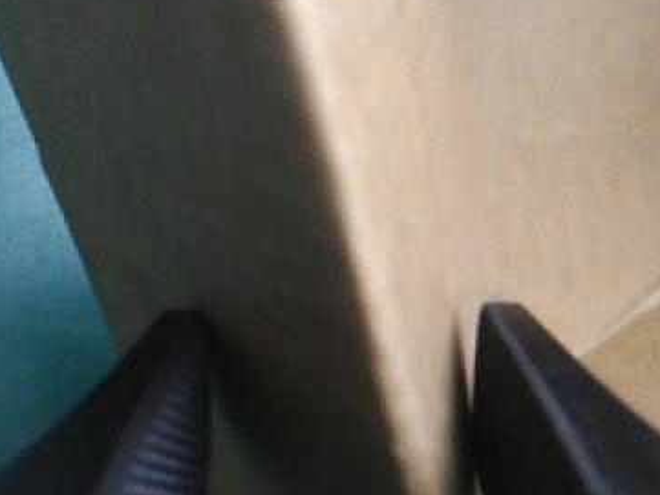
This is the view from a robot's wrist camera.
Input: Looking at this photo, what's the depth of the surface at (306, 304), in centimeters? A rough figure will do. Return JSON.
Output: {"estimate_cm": 10}
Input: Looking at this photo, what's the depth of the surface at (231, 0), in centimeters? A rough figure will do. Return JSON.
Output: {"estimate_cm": 8}
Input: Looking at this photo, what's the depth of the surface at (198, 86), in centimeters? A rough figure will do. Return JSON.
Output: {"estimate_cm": 10}
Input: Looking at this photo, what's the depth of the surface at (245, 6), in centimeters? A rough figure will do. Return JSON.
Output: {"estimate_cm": 8}
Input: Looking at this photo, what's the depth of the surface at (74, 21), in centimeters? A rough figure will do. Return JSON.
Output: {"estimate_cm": 11}
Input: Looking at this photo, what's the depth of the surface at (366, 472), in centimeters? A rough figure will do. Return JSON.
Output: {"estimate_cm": 11}
